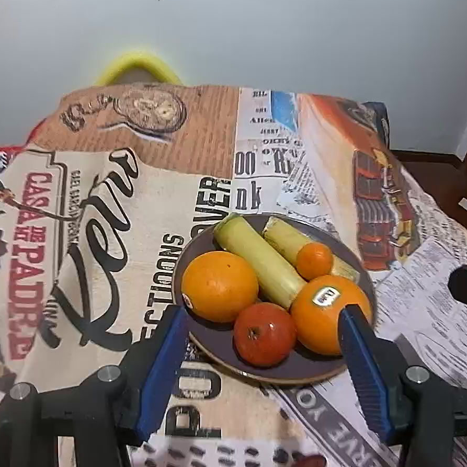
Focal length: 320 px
Suppose the planner mirrors the frame horizontally. Which side, right or left, holds the newspaper-print cloth near (126, 160)?
(A) left
(B) right
B
If this photo were printed as a transparency, would the newspaper-print cloth near (126, 160) appear on the right or left when viewed face-up?
(A) left
(B) right
A
